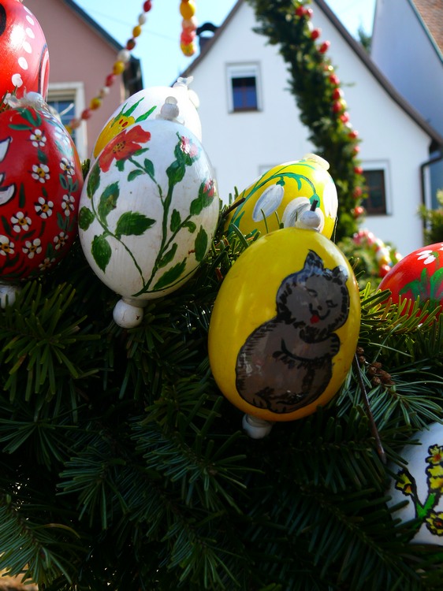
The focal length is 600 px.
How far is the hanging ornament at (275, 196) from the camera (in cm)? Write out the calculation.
Edge pixels: (227, 217), (337, 217)
Physical span ≈ 5.8 cm
Span in pixels = 337 - 227 = 110 px
Distance from the camera = focal length × physical span / span in pixels = 600 × 5.8 / 110 = 31.6 cm
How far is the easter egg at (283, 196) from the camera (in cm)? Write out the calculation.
Edge pixels: (229, 215), (336, 215)
Physical span ≈ 5.7 cm
Span in pixels = 336 - 229 = 107 px
Distance from the camera = focal length × physical span / span in pixels = 600 × 5.7 / 107 = 32.0 cm
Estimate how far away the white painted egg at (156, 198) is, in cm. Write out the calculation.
Edge pixels: (135, 123), (133, 327)
Physical span ≈ 8.0 cm
Span in pixels = √((135 - 133)² + (327 - 123)²) = 204 px
Distance from the camera = focal length × physical span / span in pixels = 600 × 8.0 / 204 = 23.5 cm
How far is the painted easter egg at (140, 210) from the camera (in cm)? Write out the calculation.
Edge pixels: (137, 123), (137, 325)
Physical span ≈ 7.9 cm
Span in pixels = 325 - 123 = 202 px
Distance from the camera = focal length × physical span / span in pixels = 600 × 7.9 / 202 = 23.5 cm
